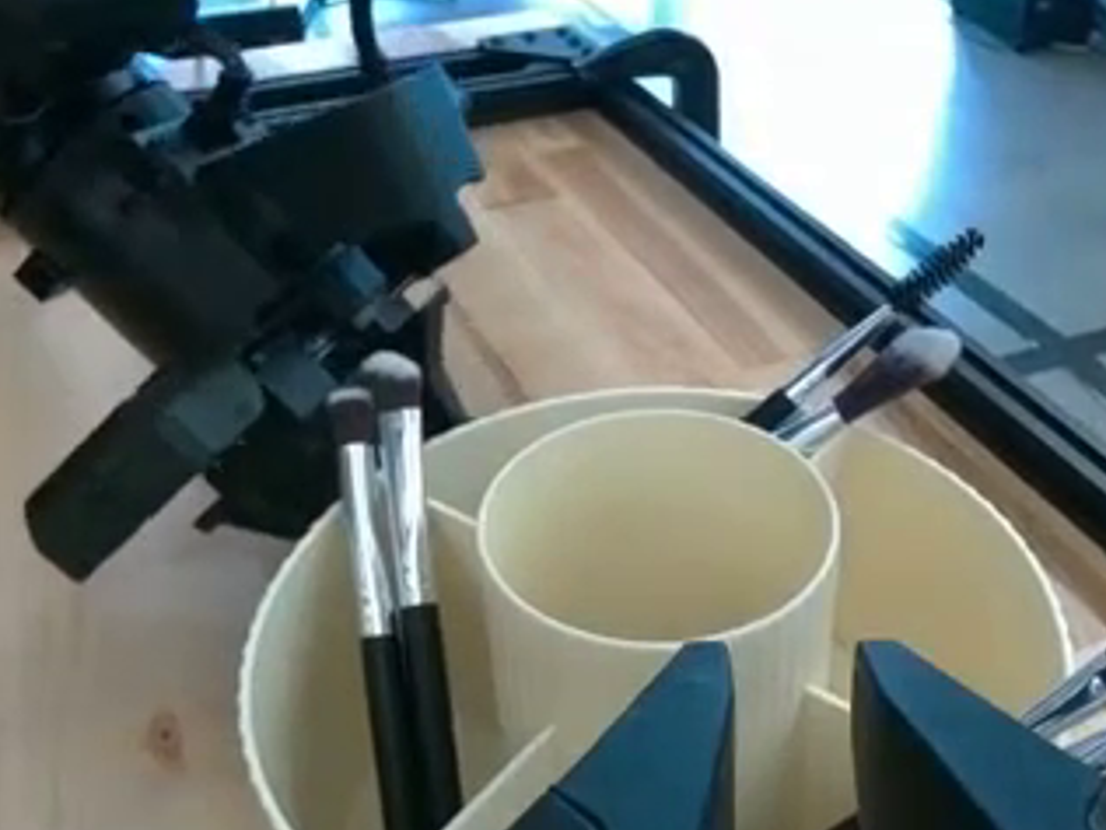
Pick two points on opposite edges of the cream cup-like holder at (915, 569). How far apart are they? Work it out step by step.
Actual size ≈ 15.0 cm
Edge pixels: (243, 702), (1045, 576)
Size in pixels = √((1045 - 243)² + (702 - 576)²) = 812 px
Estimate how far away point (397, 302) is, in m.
0.333
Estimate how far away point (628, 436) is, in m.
0.220
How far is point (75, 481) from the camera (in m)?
0.244
